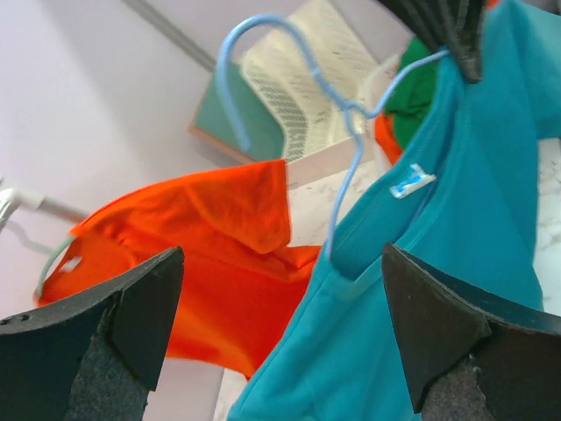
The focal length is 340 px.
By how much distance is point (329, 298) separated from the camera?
0.741 ft

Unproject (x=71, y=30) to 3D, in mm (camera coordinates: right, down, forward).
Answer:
(-454, -384, 719)

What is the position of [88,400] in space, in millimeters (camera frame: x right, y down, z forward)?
(-45, 43, 78)

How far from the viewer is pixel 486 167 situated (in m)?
0.288

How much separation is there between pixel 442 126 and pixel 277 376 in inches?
8.35

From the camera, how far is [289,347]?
23.1cm

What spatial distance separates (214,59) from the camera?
0.946 meters

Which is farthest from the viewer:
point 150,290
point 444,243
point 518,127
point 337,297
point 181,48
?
point 181,48

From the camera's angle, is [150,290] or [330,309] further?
[330,309]

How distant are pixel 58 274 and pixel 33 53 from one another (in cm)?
47.4

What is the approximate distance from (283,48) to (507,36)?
64.4cm

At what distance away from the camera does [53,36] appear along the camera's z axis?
0.692 metres

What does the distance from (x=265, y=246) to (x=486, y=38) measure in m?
0.354

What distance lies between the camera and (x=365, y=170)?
2.587 feet

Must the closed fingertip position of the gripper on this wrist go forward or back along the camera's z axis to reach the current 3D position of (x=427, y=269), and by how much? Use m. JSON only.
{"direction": "back", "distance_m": 0.034}

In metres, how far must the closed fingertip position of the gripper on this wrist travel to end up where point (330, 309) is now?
0.098

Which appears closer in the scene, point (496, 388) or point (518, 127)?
point (496, 388)

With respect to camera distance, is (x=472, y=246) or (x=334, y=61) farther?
(x=334, y=61)

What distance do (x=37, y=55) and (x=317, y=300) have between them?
0.763 meters

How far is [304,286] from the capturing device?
2.064 feet

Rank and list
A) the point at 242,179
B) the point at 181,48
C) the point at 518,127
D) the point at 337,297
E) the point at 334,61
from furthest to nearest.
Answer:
the point at 181,48 → the point at 334,61 → the point at 242,179 → the point at 518,127 → the point at 337,297

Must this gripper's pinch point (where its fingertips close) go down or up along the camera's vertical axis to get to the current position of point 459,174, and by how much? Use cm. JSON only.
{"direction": "up", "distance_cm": 4.8}

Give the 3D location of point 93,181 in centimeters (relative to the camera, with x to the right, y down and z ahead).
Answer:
(-39.4, -6.3, 69.7)

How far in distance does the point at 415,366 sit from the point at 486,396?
0.135ft

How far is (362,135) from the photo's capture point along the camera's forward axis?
29.01 inches

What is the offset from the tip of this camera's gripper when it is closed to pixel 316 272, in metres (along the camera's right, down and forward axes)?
(0.022, 0.021, 0.074)

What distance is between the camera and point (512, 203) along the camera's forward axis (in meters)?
0.335
